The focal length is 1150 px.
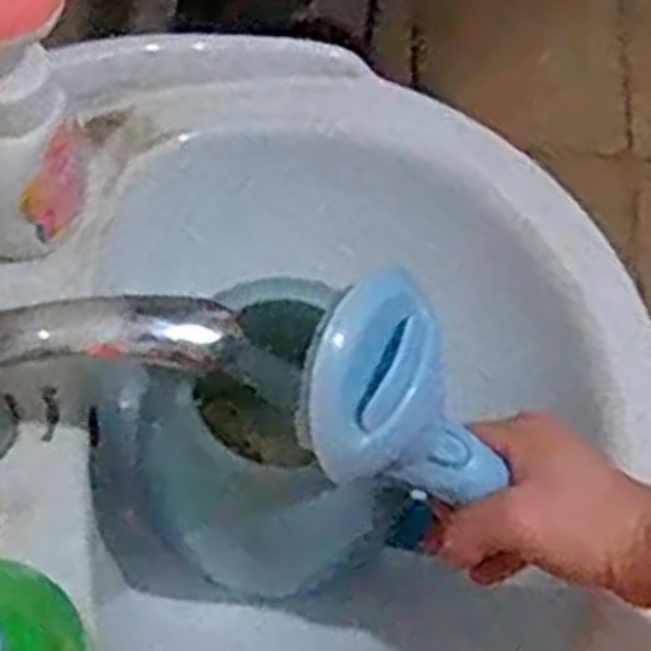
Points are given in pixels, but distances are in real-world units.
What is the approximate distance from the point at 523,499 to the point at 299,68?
12.42 inches

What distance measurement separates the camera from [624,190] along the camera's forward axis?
179.6 centimetres

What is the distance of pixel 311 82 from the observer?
69.5 cm

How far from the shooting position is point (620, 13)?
173.7cm

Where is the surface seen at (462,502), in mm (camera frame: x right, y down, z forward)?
(58, 75, 495)

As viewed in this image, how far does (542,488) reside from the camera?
1.619 ft

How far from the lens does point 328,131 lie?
27.85 inches

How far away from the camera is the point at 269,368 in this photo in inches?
19.05

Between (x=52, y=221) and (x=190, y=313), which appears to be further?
(x=52, y=221)

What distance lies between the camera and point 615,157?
182.0 centimetres

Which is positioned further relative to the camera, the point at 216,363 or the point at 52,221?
the point at 52,221

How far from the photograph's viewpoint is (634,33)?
1.750 meters

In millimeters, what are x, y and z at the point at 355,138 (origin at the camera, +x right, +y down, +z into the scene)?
(17, -114, 711)

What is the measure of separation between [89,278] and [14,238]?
0.165ft

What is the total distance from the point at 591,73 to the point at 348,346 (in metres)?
1.492

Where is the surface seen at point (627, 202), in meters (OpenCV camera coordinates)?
(0.440, -0.180, 1.750)

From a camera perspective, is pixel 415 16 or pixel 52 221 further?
pixel 415 16

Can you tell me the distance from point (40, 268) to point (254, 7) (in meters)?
1.239

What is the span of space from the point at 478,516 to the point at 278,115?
1.004 feet

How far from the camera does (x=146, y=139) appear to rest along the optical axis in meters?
0.678

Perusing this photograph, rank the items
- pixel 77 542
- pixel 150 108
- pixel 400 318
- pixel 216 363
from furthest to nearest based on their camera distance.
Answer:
pixel 150 108, pixel 77 542, pixel 216 363, pixel 400 318

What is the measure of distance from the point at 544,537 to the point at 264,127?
326 mm

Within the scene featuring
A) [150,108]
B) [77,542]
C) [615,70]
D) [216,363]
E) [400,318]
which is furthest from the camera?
[615,70]
